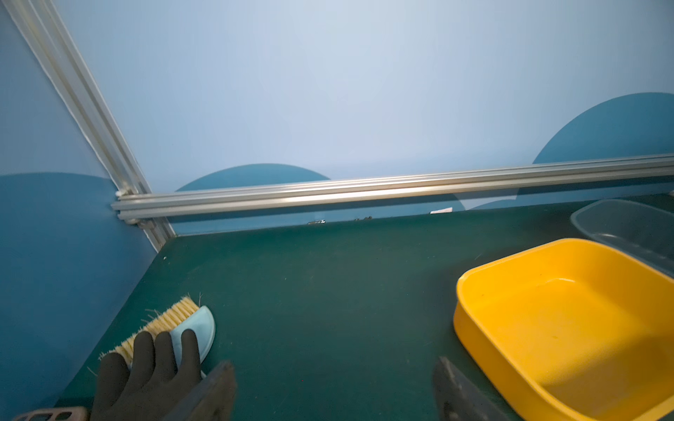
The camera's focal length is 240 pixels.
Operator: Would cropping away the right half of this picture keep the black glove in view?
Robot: yes
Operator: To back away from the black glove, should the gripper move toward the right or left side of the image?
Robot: right
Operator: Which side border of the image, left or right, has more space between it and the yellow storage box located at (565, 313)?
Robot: left
